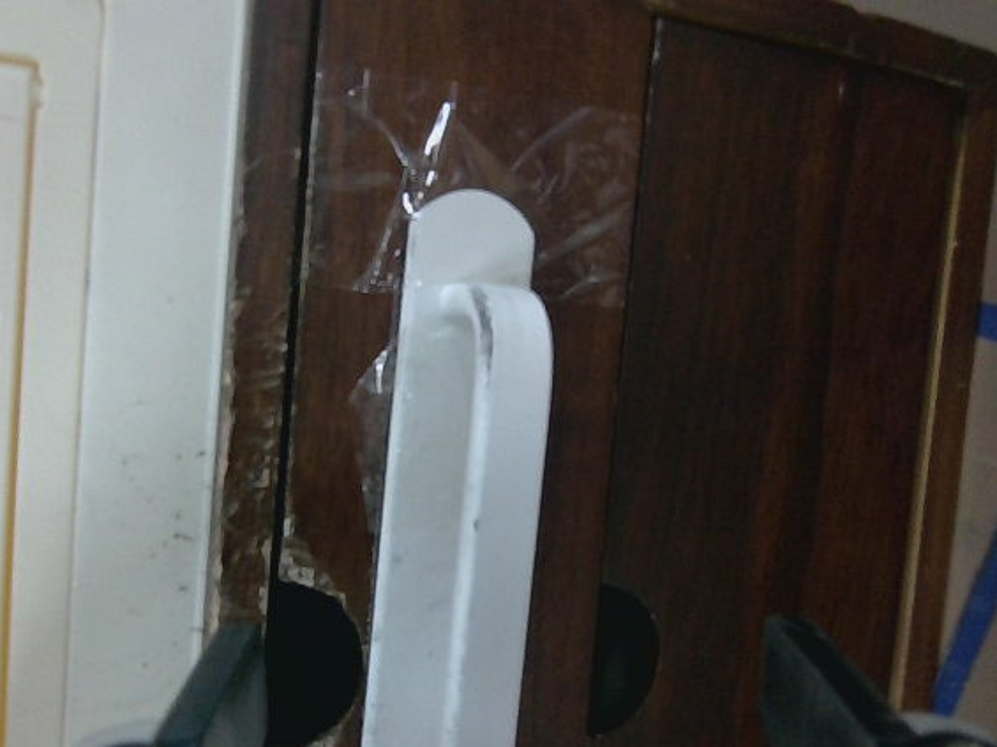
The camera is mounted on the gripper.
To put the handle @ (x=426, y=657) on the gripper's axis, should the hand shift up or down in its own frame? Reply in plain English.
It's down in the gripper's frame.

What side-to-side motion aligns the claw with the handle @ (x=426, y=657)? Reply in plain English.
It comes to 1.8 centimeters left.

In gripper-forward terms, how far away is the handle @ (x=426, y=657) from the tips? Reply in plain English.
It's 2.4 centimeters.

